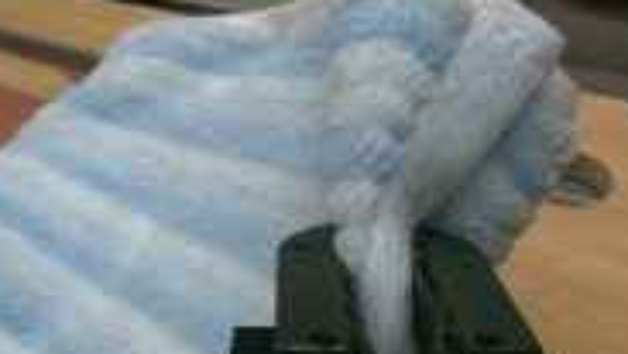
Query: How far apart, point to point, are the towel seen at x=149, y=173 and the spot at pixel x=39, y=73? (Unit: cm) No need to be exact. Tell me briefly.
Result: Roughly 30 centimetres.
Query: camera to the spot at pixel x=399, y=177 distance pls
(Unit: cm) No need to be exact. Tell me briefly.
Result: It's roughly 10 centimetres from the lens.
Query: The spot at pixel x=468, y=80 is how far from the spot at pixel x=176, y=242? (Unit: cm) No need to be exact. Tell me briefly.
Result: Just about 8 centimetres.
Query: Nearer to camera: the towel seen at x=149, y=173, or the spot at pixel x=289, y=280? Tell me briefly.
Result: Going with the spot at pixel x=289, y=280.
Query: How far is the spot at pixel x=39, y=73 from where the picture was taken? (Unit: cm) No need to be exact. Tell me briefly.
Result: The depth is 44 centimetres.
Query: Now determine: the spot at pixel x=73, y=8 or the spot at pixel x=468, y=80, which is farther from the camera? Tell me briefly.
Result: The spot at pixel x=73, y=8 is deeper.
